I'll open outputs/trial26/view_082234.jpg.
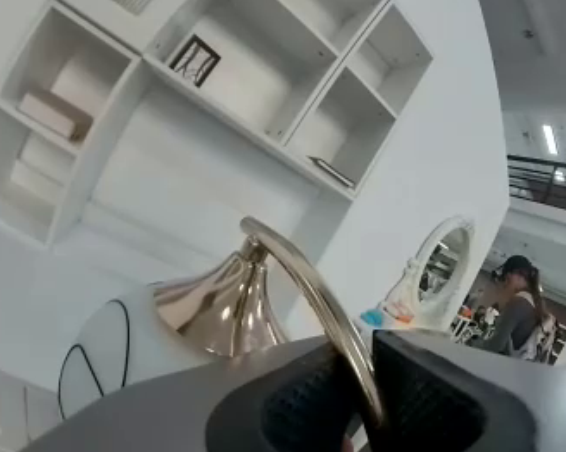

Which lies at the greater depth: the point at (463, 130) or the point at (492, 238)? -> That would be the point at (492, 238).
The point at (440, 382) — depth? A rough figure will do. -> About 6 cm from the camera.
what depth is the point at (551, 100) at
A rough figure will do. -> About 260 cm.
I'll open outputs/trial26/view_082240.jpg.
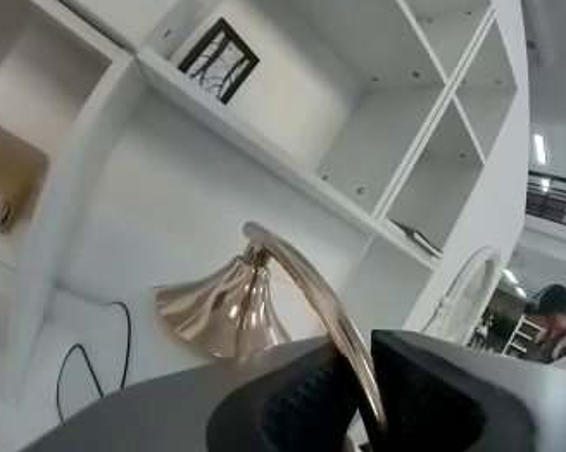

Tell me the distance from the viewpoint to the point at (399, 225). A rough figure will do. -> Estimated at 47 cm.
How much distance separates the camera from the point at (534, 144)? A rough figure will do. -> 342 cm or so.
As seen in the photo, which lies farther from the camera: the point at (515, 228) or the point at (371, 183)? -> Farther: the point at (515, 228)
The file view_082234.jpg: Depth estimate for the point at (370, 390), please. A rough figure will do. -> Somewhere near 9 cm.
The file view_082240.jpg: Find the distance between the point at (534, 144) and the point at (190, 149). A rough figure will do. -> My estimate is 600 cm.
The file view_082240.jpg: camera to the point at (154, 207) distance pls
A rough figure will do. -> 50 cm from the camera.
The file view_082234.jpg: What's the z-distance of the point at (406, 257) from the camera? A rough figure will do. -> I'd say 133 cm.
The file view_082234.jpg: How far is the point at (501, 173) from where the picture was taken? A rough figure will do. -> The point at (501, 173) sits about 151 cm away.
